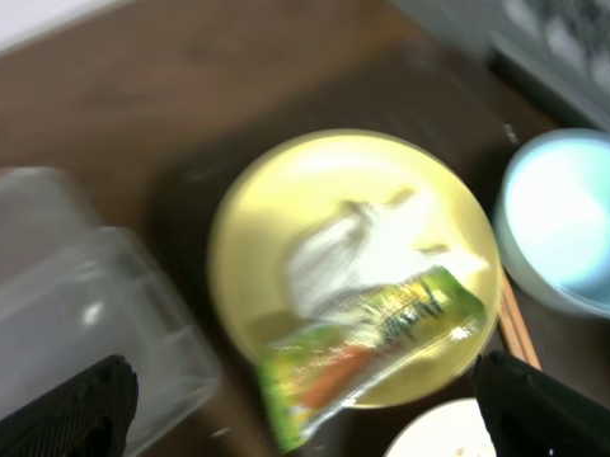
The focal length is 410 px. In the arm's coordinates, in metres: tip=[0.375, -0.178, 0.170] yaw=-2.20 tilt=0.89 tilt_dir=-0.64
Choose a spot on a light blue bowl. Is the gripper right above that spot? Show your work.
Light blue bowl: pixel (599, 221)
Spot straight below the gripper: (293, 401)
Offset right in the picture ≈ 0.217 m
Offset up in the picture ≈ 0.121 m
Picture right, in the arm's axes = (cos(yaw), sin(yaw)) = (cos(-2.20), sin(-2.20)) = (-0.589, -0.808)
Picture up, in the arm's axes = (-sin(yaw), cos(yaw)) = (0.808, -0.589)
Move = offset right * picture right + offset up * picture up = 0.217 * (-0.589, -0.808) + 0.121 * (0.808, -0.589) = (-0.030, -0.247) m
New position = tip + move = (0.375, -0.178) + (-0.030, -0.247) = (0.345, -0.425) m
Length of the move = sqrt((-0.030)^2 + (-0.247)^2) = 0.249 m
Lined up (within 0.02 m)? 0.249 >= 0.02, so no
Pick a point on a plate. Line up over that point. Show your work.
Plate: pixel (333, 166)
Spot straight below the gripper: (293, 401)
Offset right in the picture ≈ 0.027 m
Offset up in the picture ≈ 0.162 m
Picture right, in the arm's axes = (cos(yaw), sin(yaw)) = (cos(-2.20), sin(-2.20)) = (-0.589, -0.808)
Picture up, in the arm's axes = (-sin(yaw), cos(yaw)) = (0.808, -0.589)
Move = offset right * picture right + offset up * picture up = 0.027 * (-0.589, -0.808) + 0.162 * (0.808, -0.589) = (0.115, -0.117) m
New position = tip + move = (0.375, -0.178) + (0.115, -0.117) = (0.490, -0.295) m
Length of the move = sqrt(0.115^2 + (-0.117)^2) = 0.164 m
Lined up already (within 0.02 m)? 0.164 >= 0.02, so no
